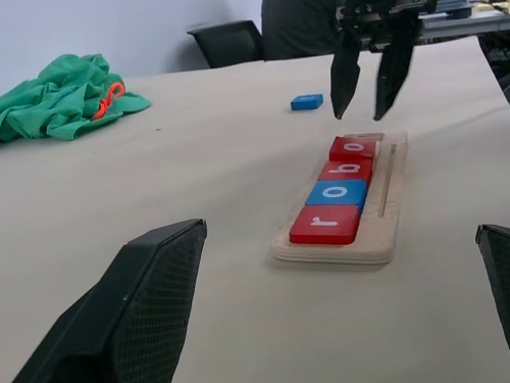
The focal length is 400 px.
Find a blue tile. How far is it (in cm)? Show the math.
Position in the image: (305, 101)
Edges: (291, 102), (322, 102)
Size in the image = 322 - 291 = 31 px
Real size ≈ 3.4 cm
Distance = focal length · real size / size in the image = 400 · 3.4 / 31 = 43.9 cm
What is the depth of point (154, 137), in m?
0.44
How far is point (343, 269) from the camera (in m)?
0.19
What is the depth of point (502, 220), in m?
0.21
